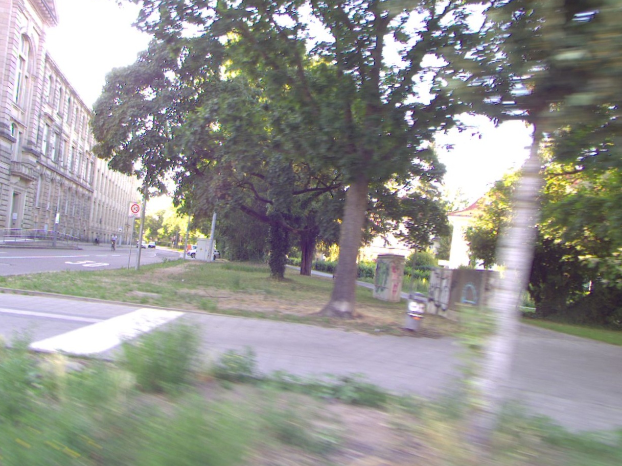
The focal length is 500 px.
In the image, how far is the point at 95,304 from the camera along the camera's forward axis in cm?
1007

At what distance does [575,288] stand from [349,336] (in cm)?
1537

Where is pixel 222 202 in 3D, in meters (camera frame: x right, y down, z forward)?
(-3.02, -0.99, 16.87)

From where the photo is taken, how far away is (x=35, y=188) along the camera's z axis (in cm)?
4308

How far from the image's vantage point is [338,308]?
36.8 ft

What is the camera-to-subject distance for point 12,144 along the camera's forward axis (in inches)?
1342

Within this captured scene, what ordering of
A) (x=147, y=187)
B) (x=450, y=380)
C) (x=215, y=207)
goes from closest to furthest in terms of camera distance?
(x=450, y=380)
(x=215, y=207)
(x=147, y=187)

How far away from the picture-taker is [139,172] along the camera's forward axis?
2098cm

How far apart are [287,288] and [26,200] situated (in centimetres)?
2866

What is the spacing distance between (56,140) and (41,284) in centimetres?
4280

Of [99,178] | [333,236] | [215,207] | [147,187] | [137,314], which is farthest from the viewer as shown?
[99,178]

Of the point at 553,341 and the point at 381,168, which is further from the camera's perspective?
the point at 553,341

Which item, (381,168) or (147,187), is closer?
(381,168)

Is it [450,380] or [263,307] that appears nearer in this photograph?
[450,380]

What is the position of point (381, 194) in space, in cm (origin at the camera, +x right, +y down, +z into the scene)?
(228, -121, 1715)

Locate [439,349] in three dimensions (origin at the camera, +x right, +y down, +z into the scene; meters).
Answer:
(2.29, 2.04, 9.18)

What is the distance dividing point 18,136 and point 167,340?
3664cm

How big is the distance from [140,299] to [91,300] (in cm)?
126

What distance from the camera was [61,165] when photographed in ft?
165

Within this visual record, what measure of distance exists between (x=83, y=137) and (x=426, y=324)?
5754 cm

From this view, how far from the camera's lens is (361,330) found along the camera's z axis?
10.2 meters

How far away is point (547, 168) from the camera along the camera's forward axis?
3.84 metres

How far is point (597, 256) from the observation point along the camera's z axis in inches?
857
